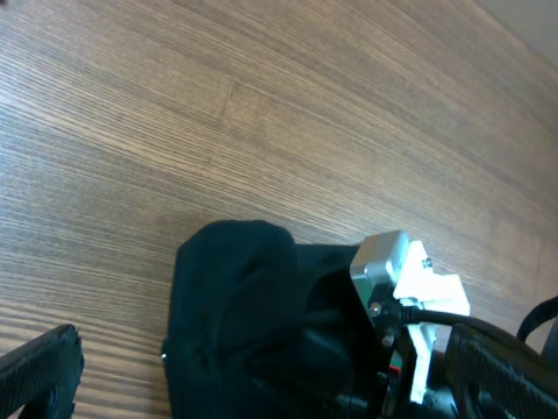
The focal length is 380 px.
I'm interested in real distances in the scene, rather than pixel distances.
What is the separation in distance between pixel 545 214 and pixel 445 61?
0.880 ft

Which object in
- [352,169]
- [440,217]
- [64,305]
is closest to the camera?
[64,305]

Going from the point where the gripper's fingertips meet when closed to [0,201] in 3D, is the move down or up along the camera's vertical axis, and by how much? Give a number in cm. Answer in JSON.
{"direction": "up", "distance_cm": 3.9}

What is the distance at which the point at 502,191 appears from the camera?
0.505 meters

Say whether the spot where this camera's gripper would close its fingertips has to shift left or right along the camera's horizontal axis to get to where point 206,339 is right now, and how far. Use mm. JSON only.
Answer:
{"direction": "left", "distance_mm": 47}

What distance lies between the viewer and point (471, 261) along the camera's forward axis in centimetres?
45.8

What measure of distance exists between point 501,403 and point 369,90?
0.379m

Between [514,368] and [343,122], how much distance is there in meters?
0.339

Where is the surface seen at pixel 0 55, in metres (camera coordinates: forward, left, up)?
(0.251, 0.192, 0.106)

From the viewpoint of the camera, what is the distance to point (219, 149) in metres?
0.320

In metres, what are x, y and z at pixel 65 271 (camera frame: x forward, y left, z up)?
(0.255, 0.148, -0.043)

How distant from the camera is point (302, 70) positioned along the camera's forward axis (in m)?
0.372

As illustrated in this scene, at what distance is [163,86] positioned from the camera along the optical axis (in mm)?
303

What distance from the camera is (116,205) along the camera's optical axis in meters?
0.276

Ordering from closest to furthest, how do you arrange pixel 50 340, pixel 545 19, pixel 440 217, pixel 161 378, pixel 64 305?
1. pixel 50 340
2. pixel 64 305
3. pixel 161 378
4. pixel 440 217
5. pixel 545 19

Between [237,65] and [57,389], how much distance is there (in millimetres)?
308

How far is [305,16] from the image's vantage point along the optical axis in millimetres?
382

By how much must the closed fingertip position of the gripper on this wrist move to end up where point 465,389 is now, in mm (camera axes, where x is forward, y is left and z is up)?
(-7, -47, -8)

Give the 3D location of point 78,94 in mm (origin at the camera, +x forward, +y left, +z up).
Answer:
(272, 148, 84)

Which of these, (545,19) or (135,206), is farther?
(545,19)

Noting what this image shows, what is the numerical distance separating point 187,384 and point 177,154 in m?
0.173

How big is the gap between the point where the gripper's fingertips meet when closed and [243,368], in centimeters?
16.6

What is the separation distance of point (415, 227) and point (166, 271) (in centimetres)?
27.3

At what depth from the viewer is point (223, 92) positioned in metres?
0.329

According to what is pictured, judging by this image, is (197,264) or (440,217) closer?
(197,264)

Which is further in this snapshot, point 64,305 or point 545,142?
point 545,142

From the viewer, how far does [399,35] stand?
0.445 m
